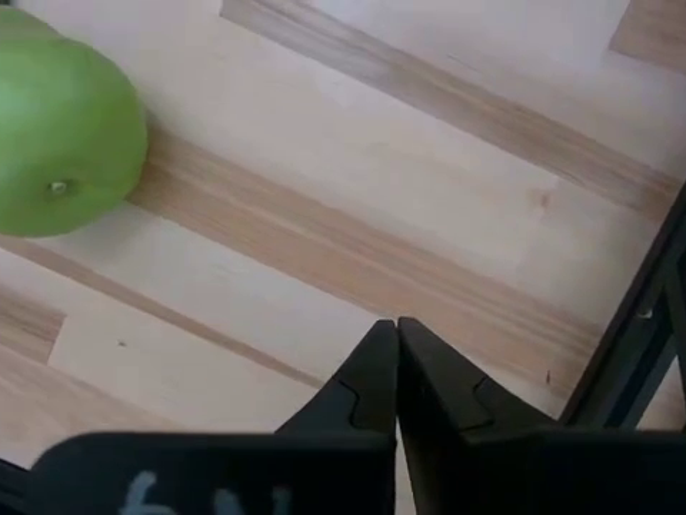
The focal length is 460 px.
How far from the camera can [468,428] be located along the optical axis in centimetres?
6.0

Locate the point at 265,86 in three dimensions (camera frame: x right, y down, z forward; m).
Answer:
(-0.034, -0.074, 0.202)

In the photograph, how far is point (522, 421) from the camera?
6.1 cm

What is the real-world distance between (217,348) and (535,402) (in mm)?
148

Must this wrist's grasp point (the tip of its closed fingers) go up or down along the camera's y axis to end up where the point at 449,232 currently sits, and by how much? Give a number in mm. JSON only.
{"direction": "up", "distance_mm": 30}

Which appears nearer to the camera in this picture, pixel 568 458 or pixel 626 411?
pixel 568 458

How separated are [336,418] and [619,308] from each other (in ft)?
0.62

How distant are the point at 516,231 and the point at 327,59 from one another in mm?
111

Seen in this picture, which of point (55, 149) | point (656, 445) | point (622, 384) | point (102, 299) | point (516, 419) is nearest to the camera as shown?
point (656, 445)

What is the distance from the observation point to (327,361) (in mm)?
214

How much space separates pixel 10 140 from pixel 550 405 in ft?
0.77

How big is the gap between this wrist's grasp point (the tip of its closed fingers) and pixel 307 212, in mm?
109

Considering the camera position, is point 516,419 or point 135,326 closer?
point 516,419

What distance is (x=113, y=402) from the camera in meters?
0.22

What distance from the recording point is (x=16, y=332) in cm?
21.6

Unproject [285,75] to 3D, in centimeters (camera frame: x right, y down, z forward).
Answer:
(-2.5, -7.9, 20.1)

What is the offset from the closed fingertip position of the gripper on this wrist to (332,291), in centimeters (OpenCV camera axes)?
(-1.6, -0.4, 10.1)

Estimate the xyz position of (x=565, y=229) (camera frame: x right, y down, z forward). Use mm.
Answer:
(98, -12, 204)

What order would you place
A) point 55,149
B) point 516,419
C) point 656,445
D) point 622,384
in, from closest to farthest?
point 656,445
point 516,419
point 55,149
point 622,384

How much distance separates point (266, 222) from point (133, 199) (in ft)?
0.20

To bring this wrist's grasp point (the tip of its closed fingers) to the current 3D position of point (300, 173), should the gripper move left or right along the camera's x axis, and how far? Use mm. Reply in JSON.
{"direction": "left", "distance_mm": 30}

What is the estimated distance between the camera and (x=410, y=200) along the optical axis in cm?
20.5

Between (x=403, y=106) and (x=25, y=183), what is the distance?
0.14 m

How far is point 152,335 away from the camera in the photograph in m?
0.21

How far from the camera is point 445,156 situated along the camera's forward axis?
203mm

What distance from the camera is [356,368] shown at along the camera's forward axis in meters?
0.08
